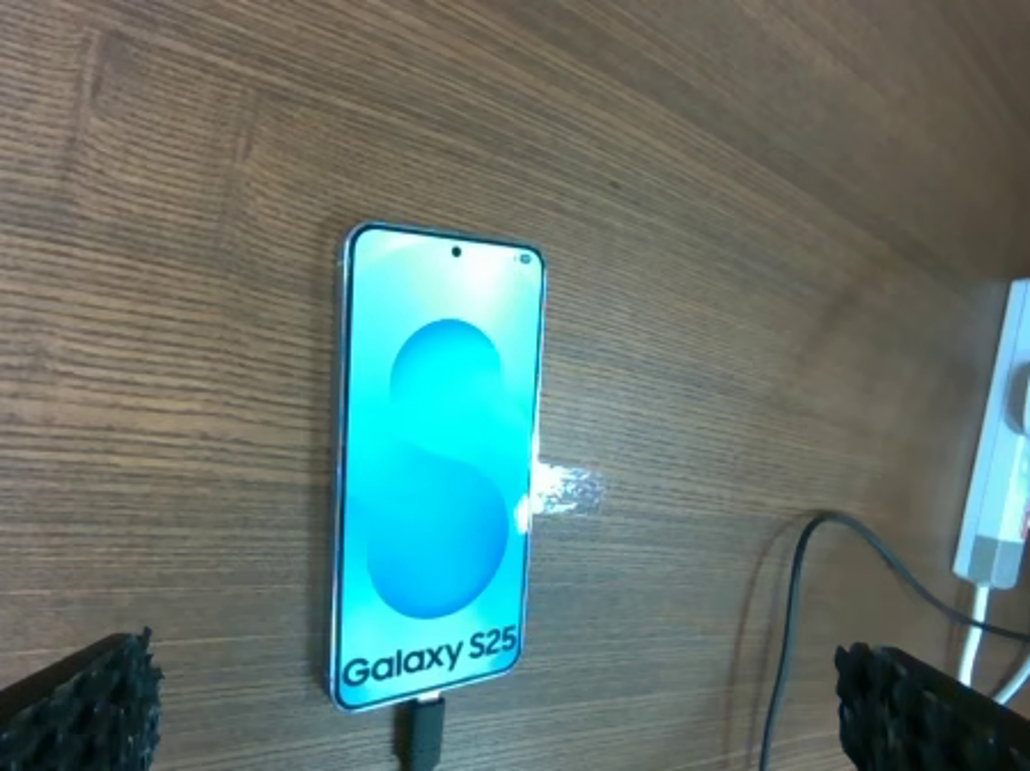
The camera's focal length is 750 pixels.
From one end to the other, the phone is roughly 14 centimeters.
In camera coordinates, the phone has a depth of 22 centimeters.
